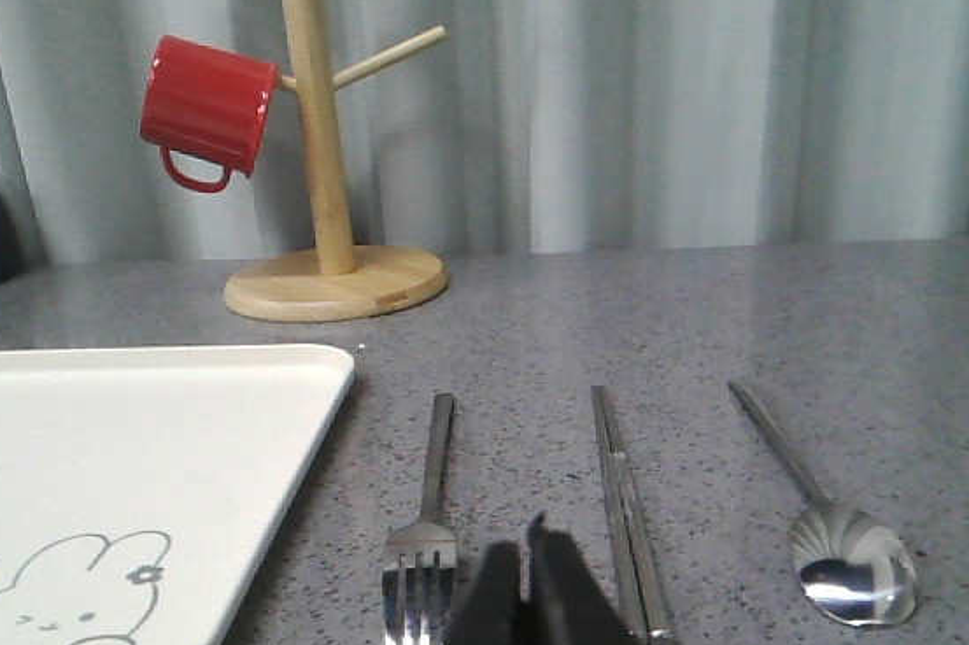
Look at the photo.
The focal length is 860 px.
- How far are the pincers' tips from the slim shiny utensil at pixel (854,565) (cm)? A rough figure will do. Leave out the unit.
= 19
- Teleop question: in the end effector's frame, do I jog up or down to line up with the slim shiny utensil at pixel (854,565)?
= down
